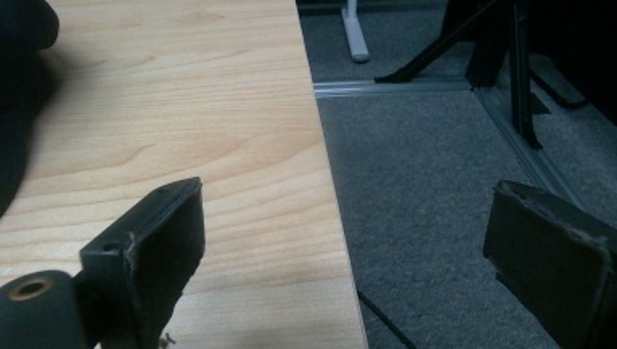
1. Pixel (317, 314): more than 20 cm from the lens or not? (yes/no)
no
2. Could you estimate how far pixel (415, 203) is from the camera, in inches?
~35.3 in
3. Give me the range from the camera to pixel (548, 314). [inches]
~2.8 in
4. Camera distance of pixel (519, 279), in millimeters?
~80 mm
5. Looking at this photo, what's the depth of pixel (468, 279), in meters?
~0.750 m
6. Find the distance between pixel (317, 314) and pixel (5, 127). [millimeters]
~171 mm
